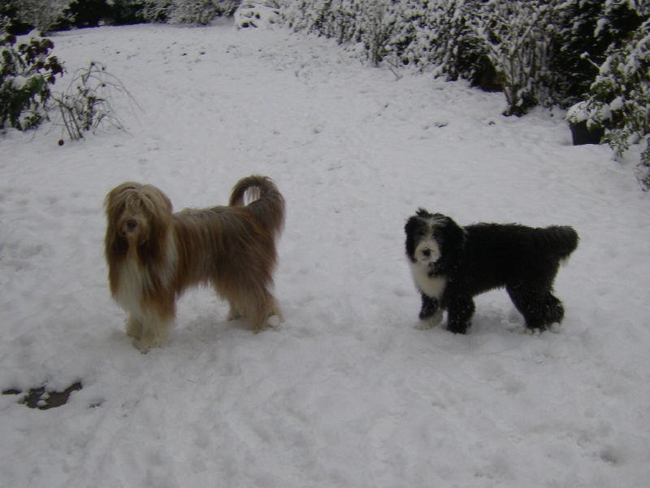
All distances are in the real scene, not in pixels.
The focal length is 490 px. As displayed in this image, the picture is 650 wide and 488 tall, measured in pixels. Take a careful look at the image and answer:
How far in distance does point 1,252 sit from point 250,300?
2.73m

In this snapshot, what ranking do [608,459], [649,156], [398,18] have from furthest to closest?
[398,18]
[649,156]
[608,459]

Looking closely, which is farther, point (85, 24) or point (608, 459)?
point (85, 24)

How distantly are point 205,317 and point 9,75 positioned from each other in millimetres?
6041

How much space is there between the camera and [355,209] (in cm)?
566

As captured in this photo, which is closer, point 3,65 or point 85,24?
point 3,65

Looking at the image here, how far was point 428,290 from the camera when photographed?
11.4 ft

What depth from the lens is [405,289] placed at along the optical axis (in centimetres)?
424

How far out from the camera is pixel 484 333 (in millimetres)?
3557

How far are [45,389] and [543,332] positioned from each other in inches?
132

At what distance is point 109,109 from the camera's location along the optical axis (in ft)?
27.8

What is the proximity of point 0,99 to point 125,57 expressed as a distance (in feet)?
19.0

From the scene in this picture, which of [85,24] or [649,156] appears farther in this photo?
[85,24]

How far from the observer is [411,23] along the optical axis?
35.1 feet

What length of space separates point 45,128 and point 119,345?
570 centimetres

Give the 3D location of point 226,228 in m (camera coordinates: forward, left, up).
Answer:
(3.53, 0.72, 0.11)

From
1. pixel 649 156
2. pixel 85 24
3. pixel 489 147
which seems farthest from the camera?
pixel 85 24

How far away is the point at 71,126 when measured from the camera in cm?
730

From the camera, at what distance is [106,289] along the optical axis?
413cm

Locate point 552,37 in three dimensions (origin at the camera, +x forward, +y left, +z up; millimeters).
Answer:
(7559, -3541, 3213)

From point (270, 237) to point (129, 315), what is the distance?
117 cm

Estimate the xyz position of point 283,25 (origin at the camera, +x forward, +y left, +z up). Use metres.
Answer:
(15.67, 1.35, 7.03)

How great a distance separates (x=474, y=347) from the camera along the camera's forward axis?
11.2 feet
